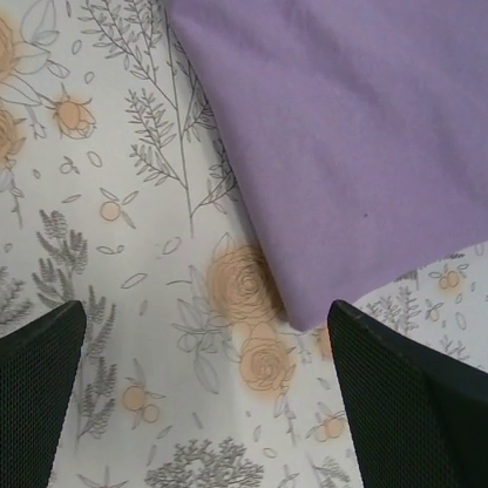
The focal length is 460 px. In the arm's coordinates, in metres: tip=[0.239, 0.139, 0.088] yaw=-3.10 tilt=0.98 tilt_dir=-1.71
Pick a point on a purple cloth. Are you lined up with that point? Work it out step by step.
Purple cloth: at (398, 104)
Spot straight below the gripper: (166, 304)
Offset right in the image ≈ 0.115 m
Offset up in the image ≈ 0.102 m
Image right, in the arm's axes = (cos(yaw), sin(yaw)) = (cos(-3.10), sin(-3.10)) = (-0.999, -0.042)
Image up, in the arm's axes = (-sin(yaw), cos(yaw)) = (0.042, -0.999)
Move = offset right × image right + offset up × image up = 0.115 × (-0.999, -0.042) + 0.102 × (0.042, -0.999) = (-0.111, -0.107) m
Target = tip + move = (0.239, 0.139) + (-0.111, -0.107) = (0.128, 0.032) m
Length of the move = √((-0.111)² + (-0.107)²) = 0.154 m
Lined up (within 0.02 m)? 0.154 ≥ 0.02, so no
